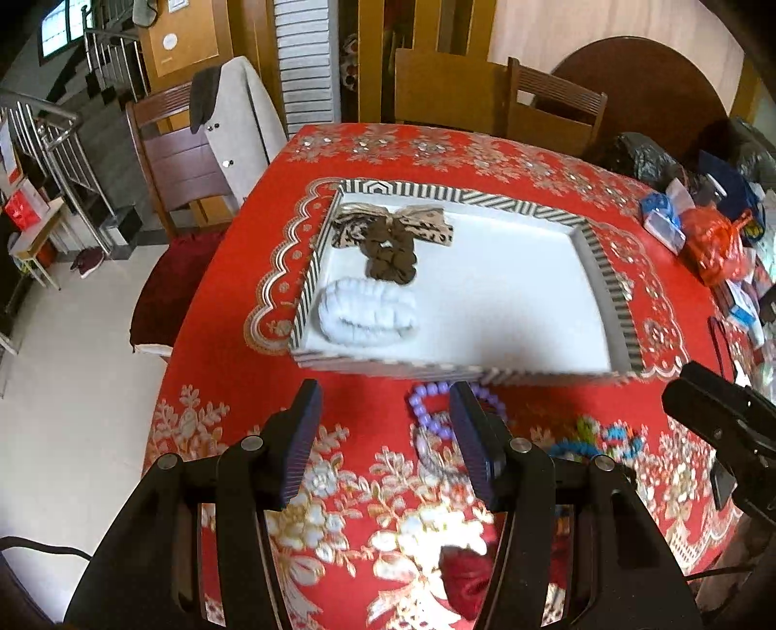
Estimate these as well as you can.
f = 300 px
Say the white coat is blown leftward. Does it drift toward the middle or the edge of the image?
[a] the middle [b] the edge
b
If you set aside whichever of the white coat and the leopard bow is farther from the camera, is the leopard bow what remains?
[a] yes [b] no
a
From the camera's view, is the claim 'the white coat is not left of the leopard bow' mistaken?
[a] no [b] yes
b
If the photo were rotated 90 degrees clockwise, which would be further right: the white coat or the brown scrunchie at 392,263?
[a] the white coat [b] the brown scrunchie
a
Pushing the striped tray at 524,300 from its left side in the image, would it travel toward the middle or the edge of the photo?
[a] the edge [b] the middle
a
In a camera frame with z pointing forward, is the z-offset from the brown scrunchie at 392,263 to the white coat negative or positive?
[a] positive [b] negative
a
